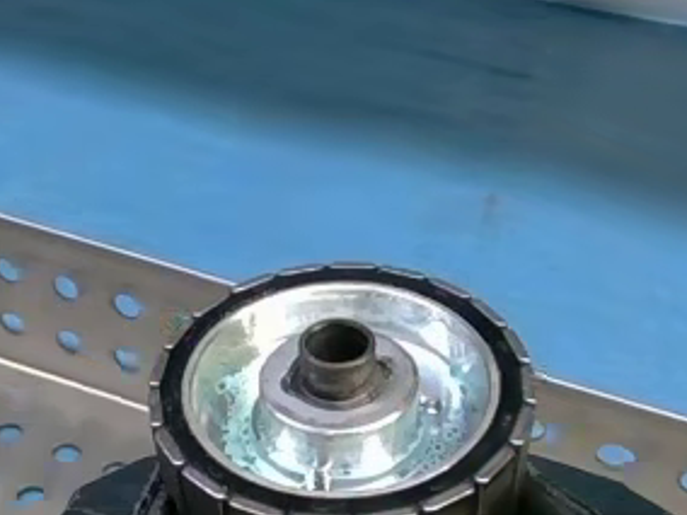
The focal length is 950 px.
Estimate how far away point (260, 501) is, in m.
0.082
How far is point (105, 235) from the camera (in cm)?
26.9
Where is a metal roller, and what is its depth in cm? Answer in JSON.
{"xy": [342, 409], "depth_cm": 8.8}
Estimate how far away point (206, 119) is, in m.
0.328
